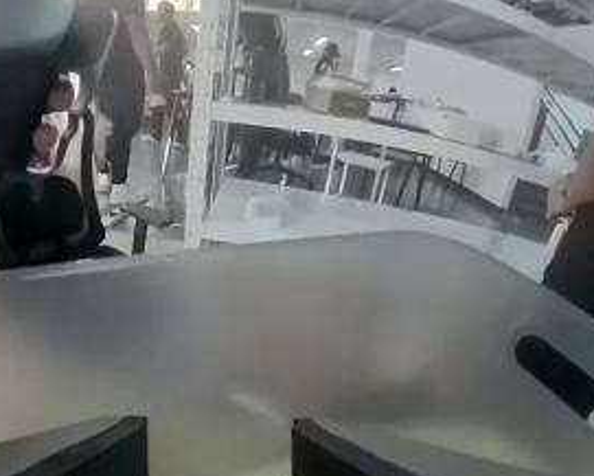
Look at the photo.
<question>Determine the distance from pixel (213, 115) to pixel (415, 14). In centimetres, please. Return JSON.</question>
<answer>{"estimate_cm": 86.2}</answer>
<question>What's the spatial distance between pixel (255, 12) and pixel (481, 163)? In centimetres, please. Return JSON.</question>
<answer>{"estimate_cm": 107.0}</answer>
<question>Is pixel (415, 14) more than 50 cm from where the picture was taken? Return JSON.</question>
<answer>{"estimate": true}</answer>
